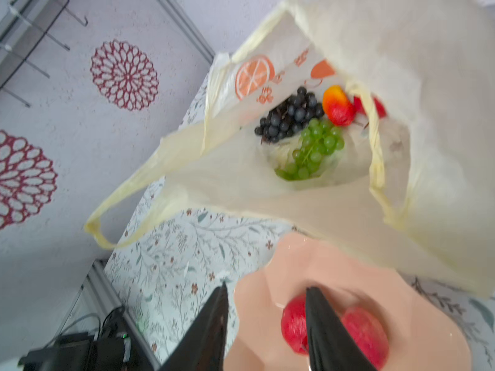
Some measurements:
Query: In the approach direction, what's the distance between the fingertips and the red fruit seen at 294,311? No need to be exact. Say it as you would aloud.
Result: ten centimetres
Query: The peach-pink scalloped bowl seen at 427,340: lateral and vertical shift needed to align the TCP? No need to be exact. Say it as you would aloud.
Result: right: fifteen centimetres, down: thirteen centimetres
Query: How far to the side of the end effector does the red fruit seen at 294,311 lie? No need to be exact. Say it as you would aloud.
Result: right: three centimetres
